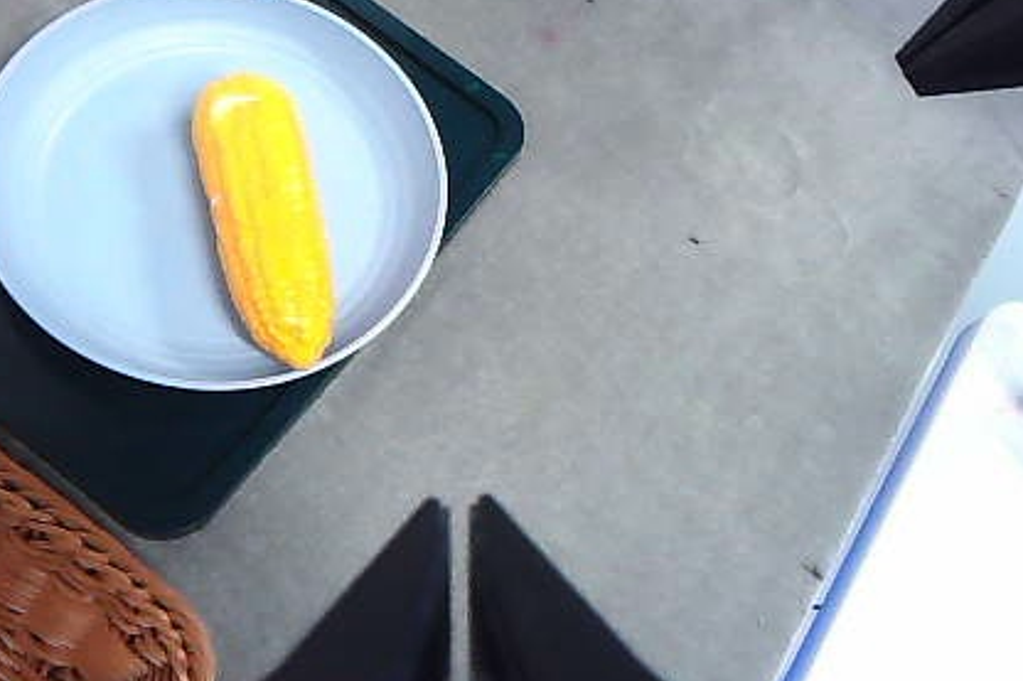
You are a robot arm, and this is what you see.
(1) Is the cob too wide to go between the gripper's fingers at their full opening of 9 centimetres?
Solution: no
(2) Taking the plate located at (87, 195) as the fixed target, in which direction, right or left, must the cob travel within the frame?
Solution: left
